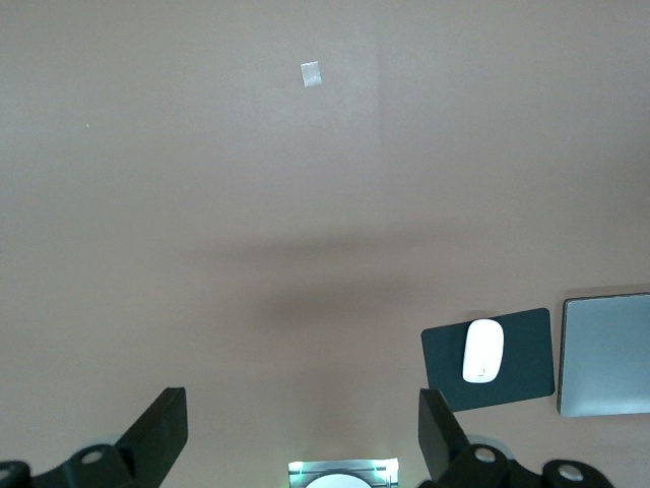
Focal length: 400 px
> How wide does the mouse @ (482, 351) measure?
2.4in.
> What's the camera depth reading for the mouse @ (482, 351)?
24.4in.
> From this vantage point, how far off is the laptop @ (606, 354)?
24.8in.
